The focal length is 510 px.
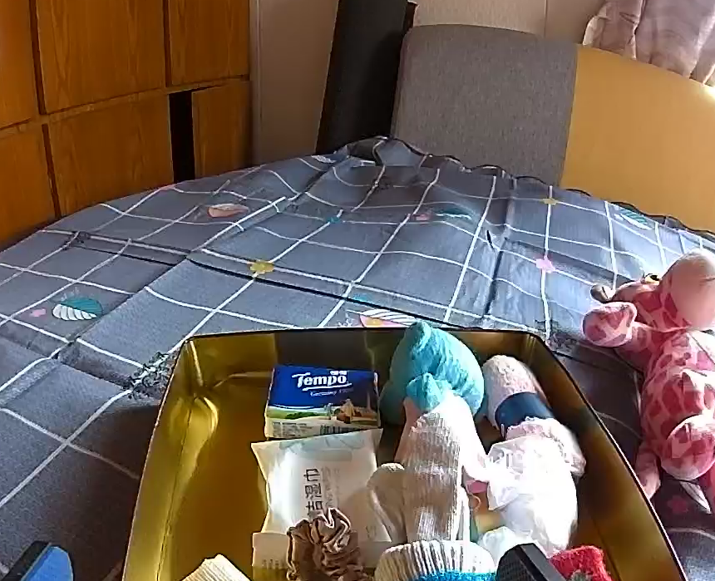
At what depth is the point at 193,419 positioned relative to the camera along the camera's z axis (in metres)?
0.344

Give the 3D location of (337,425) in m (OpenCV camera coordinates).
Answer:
(-0.012, 0.084, 0.312)

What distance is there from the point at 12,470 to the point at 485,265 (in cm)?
54.3

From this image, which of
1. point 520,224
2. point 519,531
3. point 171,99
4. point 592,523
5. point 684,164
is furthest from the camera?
point 171,99

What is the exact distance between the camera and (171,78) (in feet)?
3.543

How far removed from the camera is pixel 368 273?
576mm

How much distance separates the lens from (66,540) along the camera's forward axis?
0.237 meters

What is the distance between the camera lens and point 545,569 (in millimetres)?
87

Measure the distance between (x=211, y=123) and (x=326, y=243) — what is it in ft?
2.559

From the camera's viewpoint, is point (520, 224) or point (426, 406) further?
point (520, 224)

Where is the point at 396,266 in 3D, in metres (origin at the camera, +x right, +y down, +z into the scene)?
(0.045, -0.028, 0.592)

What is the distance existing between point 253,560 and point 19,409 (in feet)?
0.786

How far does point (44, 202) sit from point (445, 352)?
0.824 metres

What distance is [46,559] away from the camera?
78 millimetres

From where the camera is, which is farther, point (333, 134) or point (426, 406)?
point (333, 134)

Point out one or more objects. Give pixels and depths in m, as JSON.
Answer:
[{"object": "Tempo tissue pack", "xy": [325, 393], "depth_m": 0.331}, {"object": "pink giraffe plush", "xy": [687, 397], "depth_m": 0.304}, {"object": "black roll", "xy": [362, 56], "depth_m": 1.134}, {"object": "gold tin", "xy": [155, 480], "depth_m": 0.248}, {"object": "white glove", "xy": [433, 563], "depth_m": 0.191}]

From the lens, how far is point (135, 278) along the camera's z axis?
0.542 metres

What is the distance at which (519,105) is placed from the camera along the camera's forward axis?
0.990m
